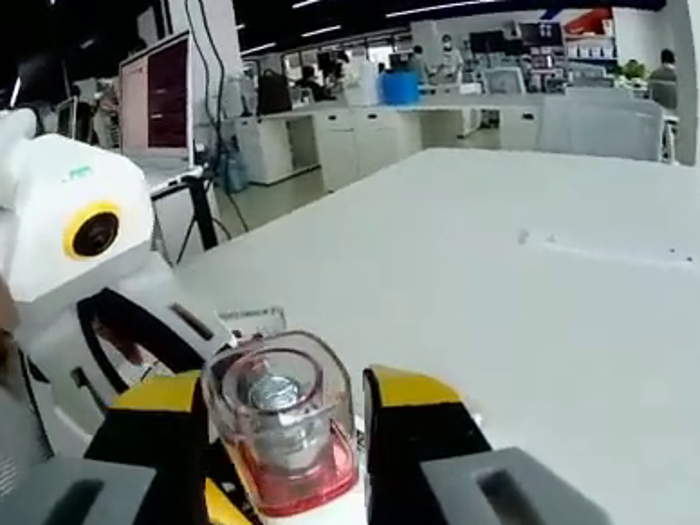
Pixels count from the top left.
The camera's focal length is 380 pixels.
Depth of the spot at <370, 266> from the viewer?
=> The range from the camera to the spot at <370, 266> is 0.506 metres.
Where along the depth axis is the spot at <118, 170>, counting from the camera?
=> The spot at <118, 170> lies at roughly 0.122 metres from the camera.
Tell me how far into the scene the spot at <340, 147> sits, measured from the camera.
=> The depth at the spot at <340, 147> is 3.015 metres.
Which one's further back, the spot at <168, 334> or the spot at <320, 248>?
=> Between the spot at <168, 334> and the spot at <320, 248>, the one lying at greater depth is the spot at <320, 248>.
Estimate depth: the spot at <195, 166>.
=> Measured from the camera, the spot at <195, 166> is 0.568 metres away.
